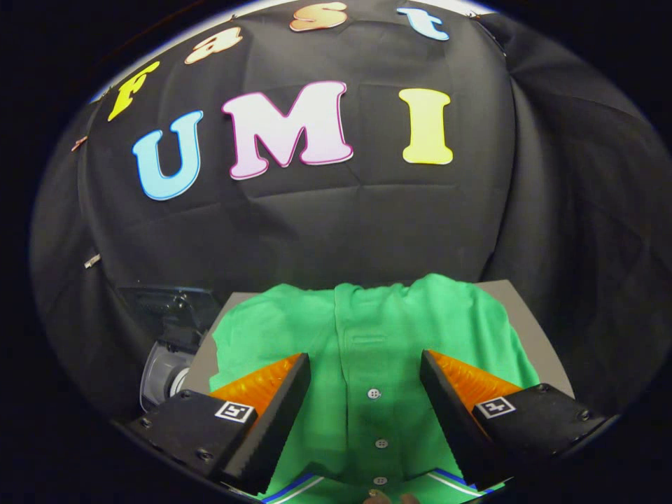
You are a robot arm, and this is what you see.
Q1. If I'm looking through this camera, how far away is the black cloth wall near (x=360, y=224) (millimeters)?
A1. about 697 millimetres

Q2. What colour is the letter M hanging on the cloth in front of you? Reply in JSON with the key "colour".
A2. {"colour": "pink"}

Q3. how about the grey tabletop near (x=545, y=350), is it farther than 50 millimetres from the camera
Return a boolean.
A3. true

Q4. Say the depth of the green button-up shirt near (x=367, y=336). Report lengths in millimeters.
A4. about 175 millimetres

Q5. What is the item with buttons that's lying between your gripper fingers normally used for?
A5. It is worn as clothing on the upper body.

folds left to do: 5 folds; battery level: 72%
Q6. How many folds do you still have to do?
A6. I have 5 folds left to do.

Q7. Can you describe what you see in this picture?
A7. A garment lies on a grey surface between two gripper fingers with orange parts, with a dark cloth behind it carrying colourful cut-out letters.

